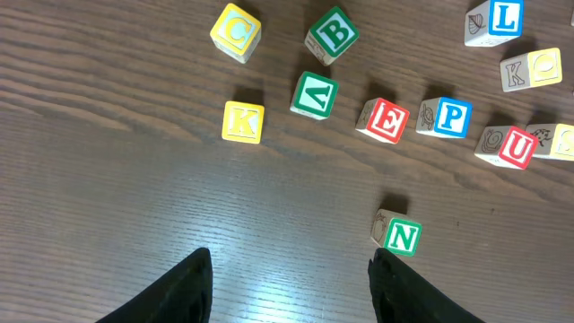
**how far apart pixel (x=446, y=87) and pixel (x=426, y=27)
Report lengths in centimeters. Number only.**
5.8

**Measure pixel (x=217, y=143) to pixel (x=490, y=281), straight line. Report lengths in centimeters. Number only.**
30.5

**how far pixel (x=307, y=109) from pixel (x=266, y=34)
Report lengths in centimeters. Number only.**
8.0

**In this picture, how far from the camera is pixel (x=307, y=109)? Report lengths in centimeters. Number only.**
23.2

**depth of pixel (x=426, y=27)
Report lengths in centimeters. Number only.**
26.5

